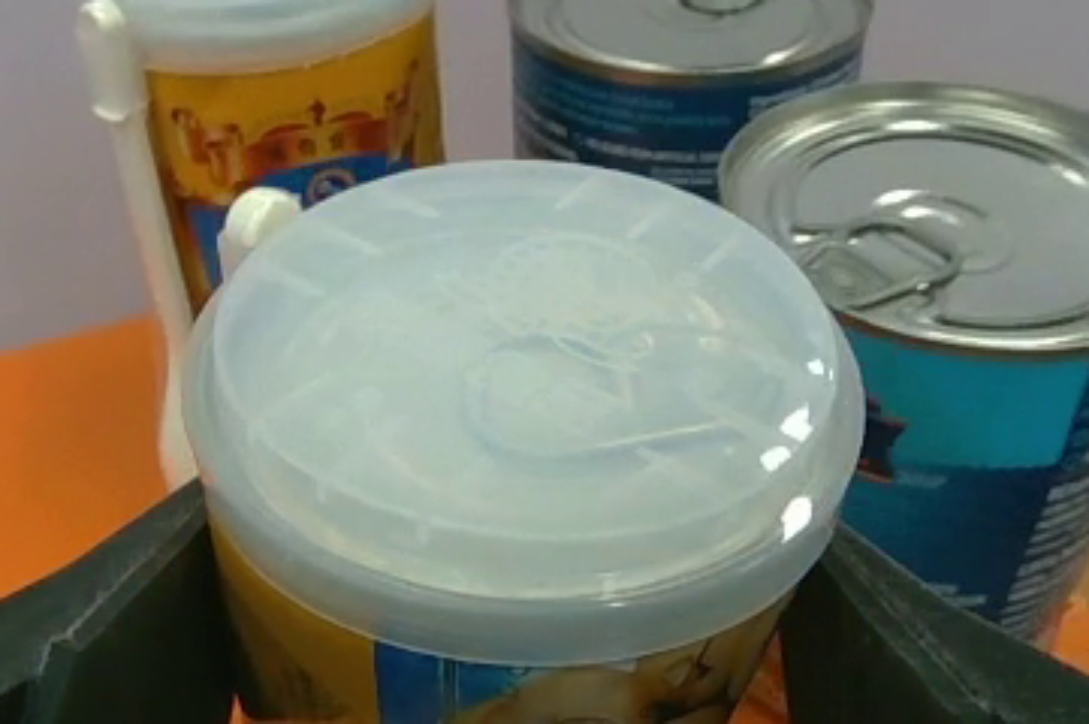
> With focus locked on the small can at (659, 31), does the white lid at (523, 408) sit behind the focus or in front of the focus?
in front of the focus
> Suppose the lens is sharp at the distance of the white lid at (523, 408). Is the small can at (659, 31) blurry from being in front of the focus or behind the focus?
behind the focus
